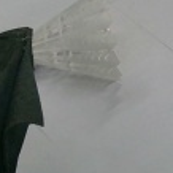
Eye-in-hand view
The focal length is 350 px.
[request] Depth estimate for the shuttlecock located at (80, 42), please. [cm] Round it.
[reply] 20 cm
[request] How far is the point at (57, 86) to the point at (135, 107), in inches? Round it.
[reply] 2 in
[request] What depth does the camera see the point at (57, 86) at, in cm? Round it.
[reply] 23 cm
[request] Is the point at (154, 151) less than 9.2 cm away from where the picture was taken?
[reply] No
